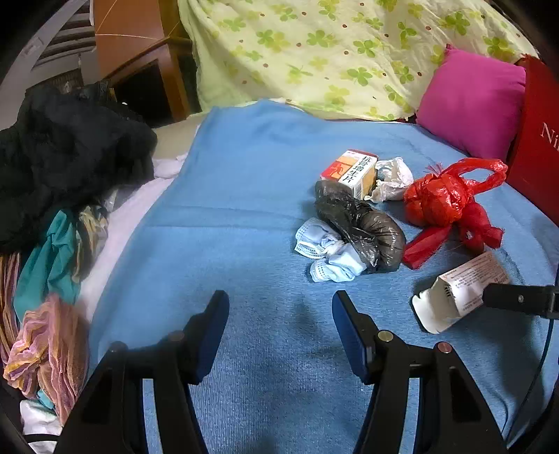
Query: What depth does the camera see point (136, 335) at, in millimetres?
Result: 167
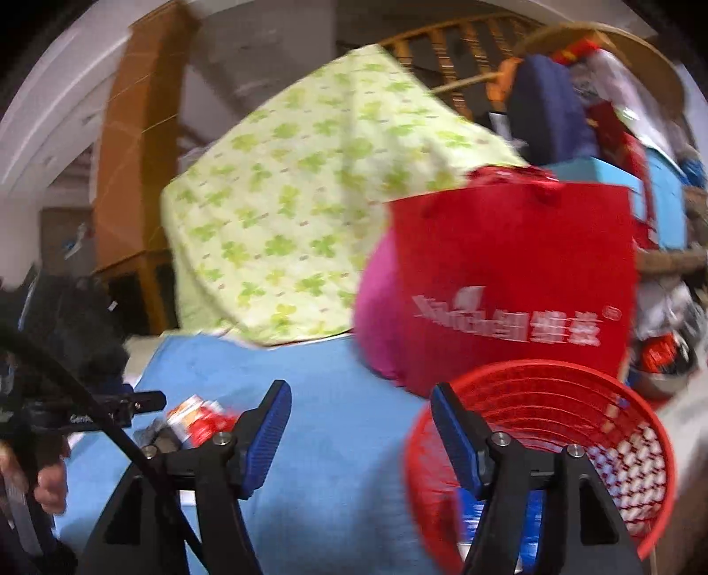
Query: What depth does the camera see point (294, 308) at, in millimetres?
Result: 977
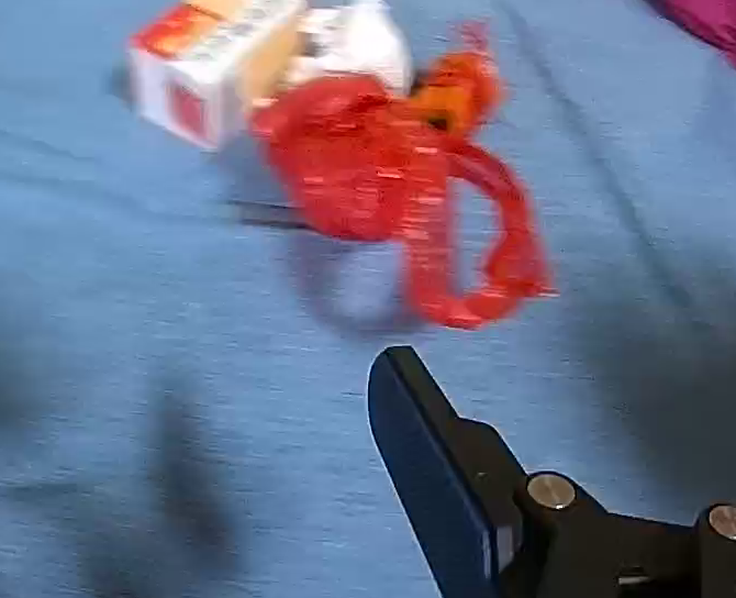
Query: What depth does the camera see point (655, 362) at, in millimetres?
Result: 258
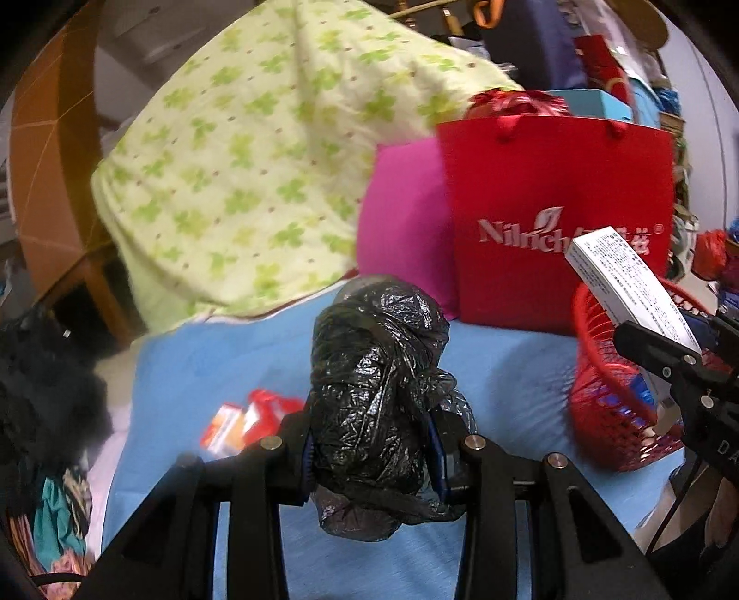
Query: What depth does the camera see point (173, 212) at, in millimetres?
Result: 775
